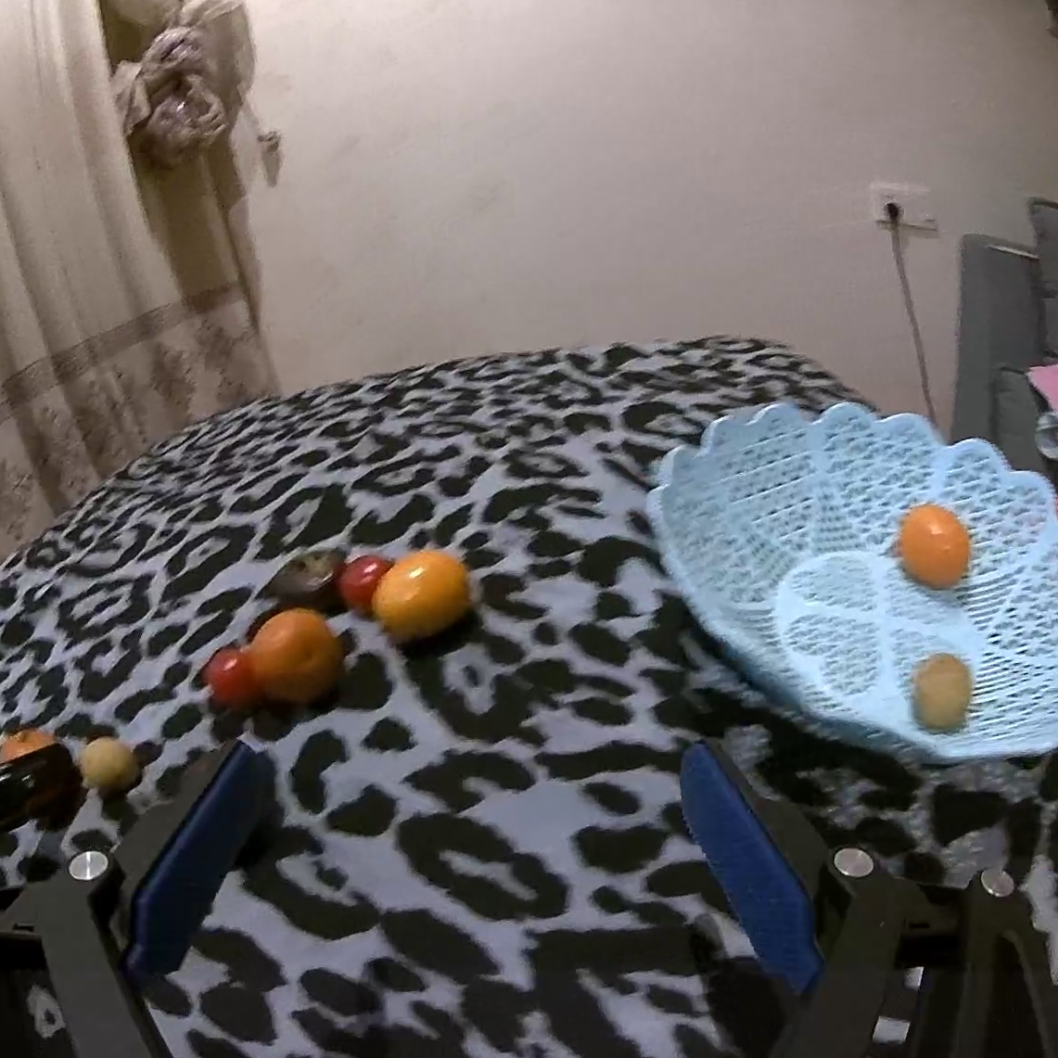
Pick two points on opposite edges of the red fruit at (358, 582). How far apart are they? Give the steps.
Real size: about 2.8 cm
Opposite edges: (348, 606), (372, 554)
Size in pixels = sqrt((372 - 348)^2 + (606 - 554)^2) = 57 px
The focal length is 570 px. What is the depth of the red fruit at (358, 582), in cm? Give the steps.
Distance = focal length * real size / size in pixels = 570 * 2.8 / 57 = 28.0 cm
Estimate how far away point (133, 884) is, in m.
0.066
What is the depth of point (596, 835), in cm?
16.6
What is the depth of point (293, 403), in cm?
57.0
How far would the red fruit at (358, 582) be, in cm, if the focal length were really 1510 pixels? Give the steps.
Distance = focal length * real size / size in pixels = 1510 * 2.8 / 57 = 74.2 cm
